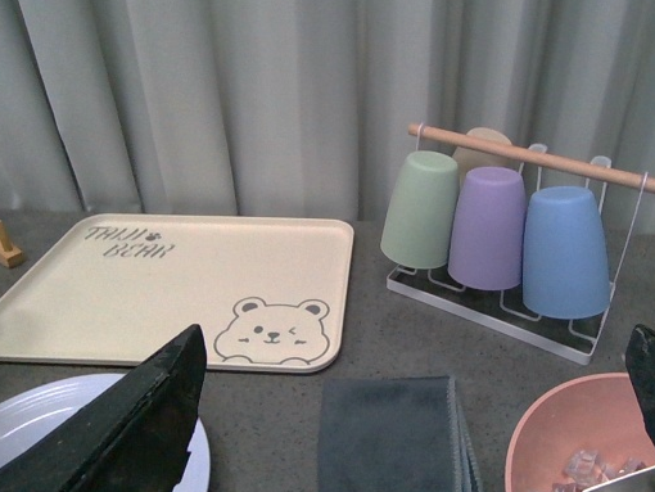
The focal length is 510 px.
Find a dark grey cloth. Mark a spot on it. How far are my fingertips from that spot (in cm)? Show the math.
Where the fingertips would meet: at (404, 338), depth: about 10.0 cm
Dark grey cloth: at (396, 457), depth: about 40.1 cm
Ahead = object depth - fingertip depth = 40.1 - 10.0 = 30.1 cm
Right of the fingertips: about 1.7 cm
Down from the fingertips: about 16.2 cm
Straight-line distance = sqrt(ahead^2 + right^2 + down^2) = sqrt(30.1^2 + 1.7^2 + 16.2^2) = 34.2 cm
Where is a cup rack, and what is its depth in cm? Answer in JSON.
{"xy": [501, 312], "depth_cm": 54.8}
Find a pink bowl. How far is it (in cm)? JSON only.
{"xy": [592, 410], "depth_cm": 36.5}
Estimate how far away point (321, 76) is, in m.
0.64
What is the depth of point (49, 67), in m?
0.63
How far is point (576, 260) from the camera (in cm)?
44.6
